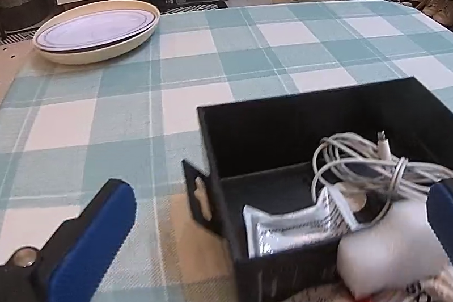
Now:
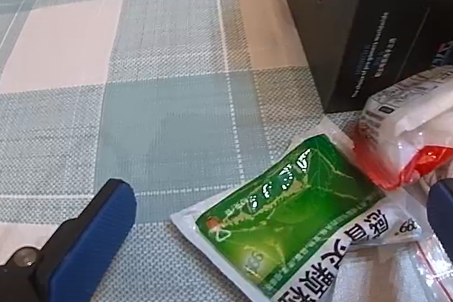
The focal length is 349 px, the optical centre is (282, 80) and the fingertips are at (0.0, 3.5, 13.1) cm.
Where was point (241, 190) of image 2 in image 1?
out of view
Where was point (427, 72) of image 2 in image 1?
[312, 291]
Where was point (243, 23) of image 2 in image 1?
[175, 236]
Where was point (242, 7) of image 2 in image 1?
[174, 218]
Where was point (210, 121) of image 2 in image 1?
out of view
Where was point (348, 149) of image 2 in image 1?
out of view
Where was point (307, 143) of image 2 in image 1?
out of view
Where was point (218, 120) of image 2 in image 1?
out of view
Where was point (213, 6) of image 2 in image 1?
[151, 218]
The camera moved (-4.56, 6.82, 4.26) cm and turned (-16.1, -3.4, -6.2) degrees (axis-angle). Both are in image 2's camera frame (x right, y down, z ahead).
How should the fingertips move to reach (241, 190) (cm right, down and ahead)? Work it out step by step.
Match in image 1: out of view, so can't triangulate
Depth ≈ 12.5 cm
Right of the camera ≈ -1.5 cm
Down from the camera ≈ 4.1 cm
From the fingertips = (right, down, depth) - fingertips = (-1.5, 4.1, 12.5) - (0.0, 3.5, 13.1) = (-1.5, 0.6, -0.6) cm
Between the fingers? yes
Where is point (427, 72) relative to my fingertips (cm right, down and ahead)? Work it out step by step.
Match in image 1: (312, 291)
Lens distortion: significant, but it mostly cancels in the depth
With the camera's turn undone = (312, 291) rotated by (16.1, 3.4, 6.2) degrees = (313, 177)
Parallax in x = 313 - 427 = -114 px
Pixels from centre = 313 - 282 = 31 px
Depth = (focal length * move right - pixels from centre * move ahead) / parallax = (349 * (-4.56) - 31 * 4.26) / (-114) = (-1591.44 - 132.06) / (-114) = -1723.5 / (-114) = 15.1 cm
Right of the camera ≈ 6.7 cm
Down from the camera ≈ -0.3 cm
From the fingertips = (right, down, depth) - fingertips = (6.7, -0.3, 15.1) - (0.0, 3.5, 13.1) = (6.7, -3.8, 2.0) cm
Between the fingers? no
